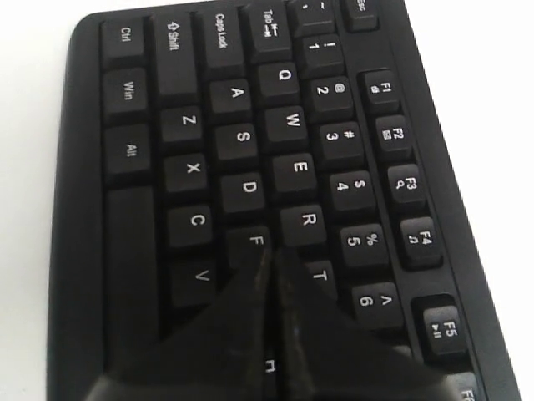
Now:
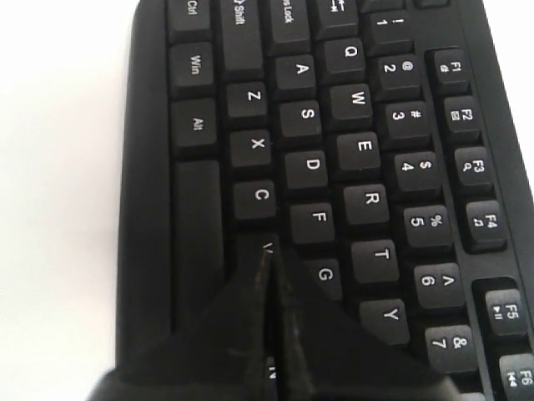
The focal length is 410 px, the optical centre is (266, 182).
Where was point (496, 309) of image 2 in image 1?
[435, 327]
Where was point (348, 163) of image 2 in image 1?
[284, 184]
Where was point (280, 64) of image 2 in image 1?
[215, 88]
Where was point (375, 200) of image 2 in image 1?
[312, 220]
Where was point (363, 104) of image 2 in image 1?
[298, 126]
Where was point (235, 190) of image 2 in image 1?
[170, 217]
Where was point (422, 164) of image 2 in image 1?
[357, 184]
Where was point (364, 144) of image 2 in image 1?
[300, 165]
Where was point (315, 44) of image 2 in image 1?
[250, 68]
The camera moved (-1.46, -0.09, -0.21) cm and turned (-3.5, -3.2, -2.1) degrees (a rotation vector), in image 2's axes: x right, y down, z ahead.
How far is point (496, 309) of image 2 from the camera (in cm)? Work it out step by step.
Same point in image 1: (435, 327)
Lens distortion: small
With the camera's turn undone = (435, 327) rotated by (3.5, 3.2, 2.1) degrees = (454, 309)
Disparity in x = 454 - 496 = -42 px
Pixels from centre = 454 - 266 = 188 px
Depth = (focal length * move right - pixels from centre * move ahead) / disparity = (410 * (-1.46) - 188 * (-0.21)) / (-42) = (-598.6 - (-39.48)) / (-42) = -559.12 / (-42) = 13.3 cm
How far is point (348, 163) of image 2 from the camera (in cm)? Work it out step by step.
Same point in image 1: (284, 184)
Lens distortion: small
With the camera's turn undone = (284, 184) rotated by (3.5, 3.2, 2.1) degrees = (307, 160)
Disparity in x = 307 - 348 = -41 px
Pixels from centre = 307 - 266 = 41 px
Depth = (focal length * move right - pixels from centre * move ahead) / disparity = (410 * (-1.46) - 41 * (-0.21)) / (-41) = (-598.6 - (-8.61)) / (-41) = -589.99 / (-41) = 14.4 cm
